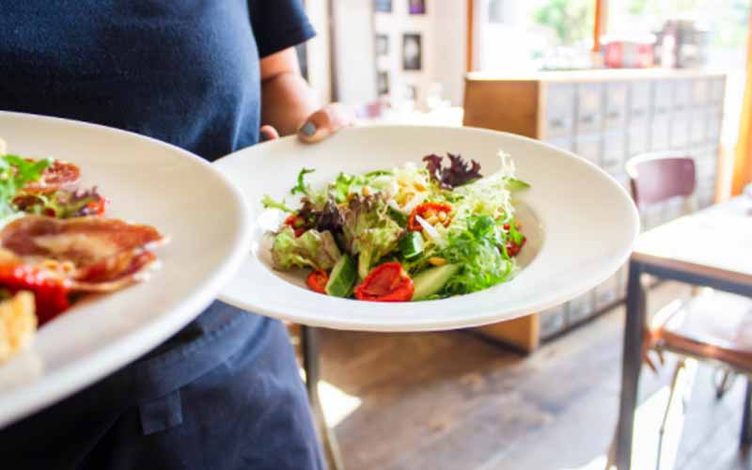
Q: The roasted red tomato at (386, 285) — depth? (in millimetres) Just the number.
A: 621
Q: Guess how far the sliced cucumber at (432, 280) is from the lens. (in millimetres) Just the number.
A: 639
